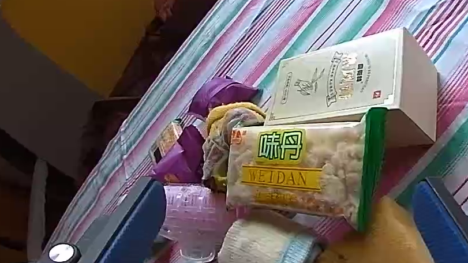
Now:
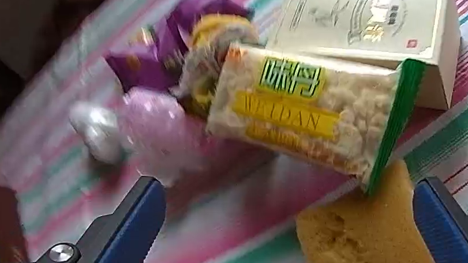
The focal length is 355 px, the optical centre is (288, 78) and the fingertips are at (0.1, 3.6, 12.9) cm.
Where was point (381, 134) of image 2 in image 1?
[359, 178]
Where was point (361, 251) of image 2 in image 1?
out of view
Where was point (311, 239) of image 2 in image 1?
out of view
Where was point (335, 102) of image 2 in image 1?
[317, 160]
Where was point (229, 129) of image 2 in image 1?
[242, 199]
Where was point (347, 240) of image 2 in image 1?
out of view
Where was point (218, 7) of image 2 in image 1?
[228, 94]
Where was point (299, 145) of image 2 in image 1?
[295, 201]
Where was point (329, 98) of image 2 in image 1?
[312, 157]
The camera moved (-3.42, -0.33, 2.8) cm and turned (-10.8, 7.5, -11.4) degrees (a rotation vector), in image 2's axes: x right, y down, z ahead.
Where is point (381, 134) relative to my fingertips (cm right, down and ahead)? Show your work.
In image 1: (359, 178)
Lens distortion: small
With the camera's turn undone = (359, 178) rotated by (10.8, -7.5, 11.4) degrees = (297, 115)
Parallax in x = 297 - 381 = -84 px
Pixels from centre = 297 - 288 = 9 px
Depth = (focal length × move right - pixels from centre × move ahead) / parallax = (355 × (-3.42) - 9 × 2.8) / (-84) = (-1214.1 - 25.2) / (-84) = -1239.3 / (-84) = 14.8 cm
Right of the camera = (x - centre x) × depth / focal length = (381 - 288) × 14.8 / 355 = 3.9 cm
Down from the camera = (y - centre y) × depth / focal length = (134 - 78) × 14.8 / 355 = 2.3 cm
Offset = (right, down, depth) - fingertips = (3.9, 2.3, 14.8) - (0.1, 3.6, 12.9) = (3.8, -1.3, 1.9) cm
Would closing now pinch that exact spot? no
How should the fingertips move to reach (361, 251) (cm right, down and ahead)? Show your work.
In image 1: out of view, so can't triangulate
Depth ≈ 14.2 cm
Right of the camera ≈ 3.3 cm
Down from the camera ≈ 7.7 cm
Offset = (right, down, depth) - fingertips = (3.3, 7.7, 14.2) - (0.1, 3.6, 12.9) = (3.2, 4.1, 1.3) cm
Would closing now pinch that exact spot? no
